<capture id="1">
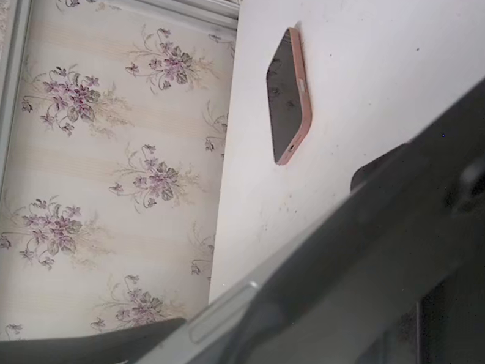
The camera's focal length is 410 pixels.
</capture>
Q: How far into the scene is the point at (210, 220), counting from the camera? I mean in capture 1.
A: 31.6 in
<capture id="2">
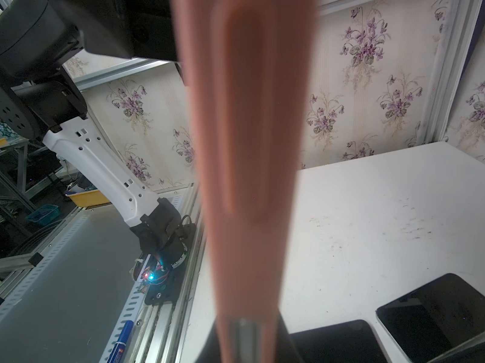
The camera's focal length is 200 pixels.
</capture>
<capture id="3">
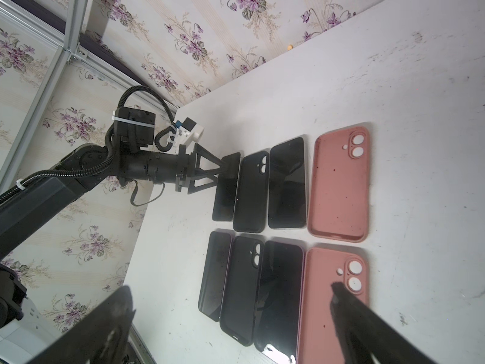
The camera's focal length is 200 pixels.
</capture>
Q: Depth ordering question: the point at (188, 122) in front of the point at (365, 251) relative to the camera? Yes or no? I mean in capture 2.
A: No
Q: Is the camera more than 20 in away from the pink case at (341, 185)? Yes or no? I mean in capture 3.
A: No
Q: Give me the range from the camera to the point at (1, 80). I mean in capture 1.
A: 27.2 in
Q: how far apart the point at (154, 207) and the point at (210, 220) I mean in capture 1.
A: 4.5 in
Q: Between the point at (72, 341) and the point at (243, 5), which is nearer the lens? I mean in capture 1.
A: The point at (72, 341)
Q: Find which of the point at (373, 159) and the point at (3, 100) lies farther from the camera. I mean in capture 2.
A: The point at (373, 159)
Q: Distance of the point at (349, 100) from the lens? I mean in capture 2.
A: 24.1 in
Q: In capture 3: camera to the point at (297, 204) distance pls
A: 13.0 in
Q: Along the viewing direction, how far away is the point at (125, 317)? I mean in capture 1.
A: 28.0 in
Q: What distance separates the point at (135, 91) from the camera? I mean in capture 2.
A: 23.8 in
